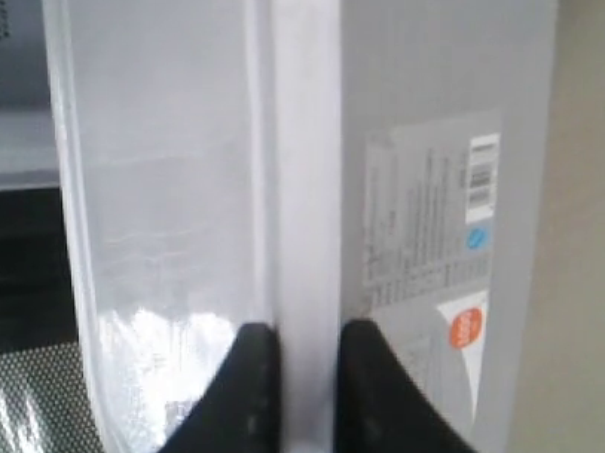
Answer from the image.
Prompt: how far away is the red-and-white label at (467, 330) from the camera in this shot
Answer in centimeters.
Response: 13.9 centimeters

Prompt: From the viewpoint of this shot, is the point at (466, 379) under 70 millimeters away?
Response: Nope

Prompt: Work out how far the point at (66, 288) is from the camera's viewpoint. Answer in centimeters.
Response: 30.9 centimeters

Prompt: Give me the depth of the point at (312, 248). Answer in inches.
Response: 4.2 inches

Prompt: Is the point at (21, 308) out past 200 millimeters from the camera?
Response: Yep

